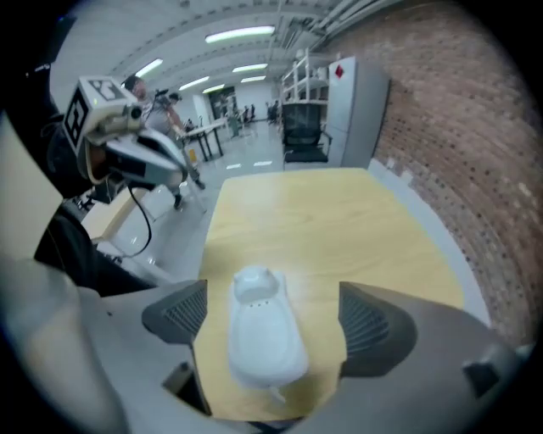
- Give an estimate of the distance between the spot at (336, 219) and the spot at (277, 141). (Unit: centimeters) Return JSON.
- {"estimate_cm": 378}
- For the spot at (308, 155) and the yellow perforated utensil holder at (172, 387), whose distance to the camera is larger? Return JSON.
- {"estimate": null}
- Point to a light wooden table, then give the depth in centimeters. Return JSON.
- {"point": [314, 221], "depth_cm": 29}
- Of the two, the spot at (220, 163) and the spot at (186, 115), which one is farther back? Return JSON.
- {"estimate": "spot at (186, 115)"}
